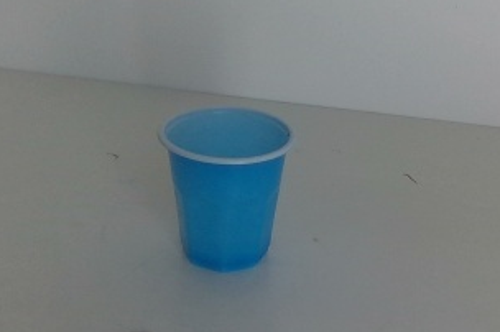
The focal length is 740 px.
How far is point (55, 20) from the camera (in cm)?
62.8
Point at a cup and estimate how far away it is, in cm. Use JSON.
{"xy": [229, 143], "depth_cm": 42.6}
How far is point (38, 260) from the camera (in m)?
0.41
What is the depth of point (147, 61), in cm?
63.9
